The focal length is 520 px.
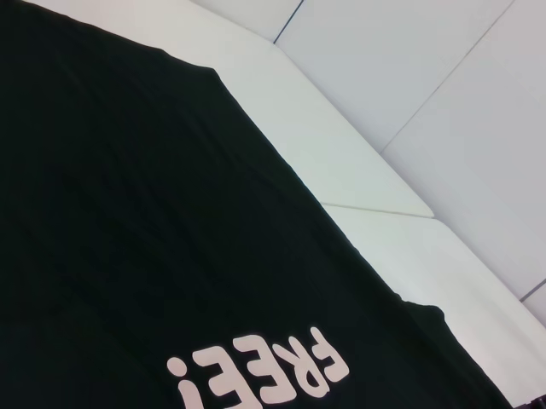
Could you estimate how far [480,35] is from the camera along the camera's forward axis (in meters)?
0.916

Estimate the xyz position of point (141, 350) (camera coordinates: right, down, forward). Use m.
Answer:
(-0.075, 0.085, 0.310)

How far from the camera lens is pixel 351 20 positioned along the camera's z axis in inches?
42.73

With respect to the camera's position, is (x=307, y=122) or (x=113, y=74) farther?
(x=307, y=122)

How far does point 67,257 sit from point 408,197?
28.17 inches

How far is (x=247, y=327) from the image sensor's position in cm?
38.7

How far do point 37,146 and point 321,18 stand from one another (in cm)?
87.2

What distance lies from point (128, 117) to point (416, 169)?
0.641m

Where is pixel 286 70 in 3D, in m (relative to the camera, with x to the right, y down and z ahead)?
(0.040, -0.288, 1.087)

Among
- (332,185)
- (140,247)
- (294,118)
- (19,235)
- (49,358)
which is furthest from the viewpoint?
(294,118)

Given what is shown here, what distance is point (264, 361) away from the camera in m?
0.371

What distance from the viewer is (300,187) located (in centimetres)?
64.6

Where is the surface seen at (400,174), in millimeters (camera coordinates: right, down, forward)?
(261, -66, 1019)

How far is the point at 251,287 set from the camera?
428 millimetres

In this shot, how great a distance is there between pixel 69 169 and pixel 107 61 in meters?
0.227

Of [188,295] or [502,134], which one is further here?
[502,134]

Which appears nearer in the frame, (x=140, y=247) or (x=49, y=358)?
(x=49, y=358)

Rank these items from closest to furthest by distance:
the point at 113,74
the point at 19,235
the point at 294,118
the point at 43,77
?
the point at 19,235 < the point at 43,77 < the point at 113,74 < the point at 294,118

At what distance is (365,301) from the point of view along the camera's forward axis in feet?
1.738

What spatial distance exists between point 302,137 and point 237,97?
4.78 inches

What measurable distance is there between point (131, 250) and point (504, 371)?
47.7cm

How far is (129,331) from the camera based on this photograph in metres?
0.315

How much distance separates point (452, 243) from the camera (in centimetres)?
88.9
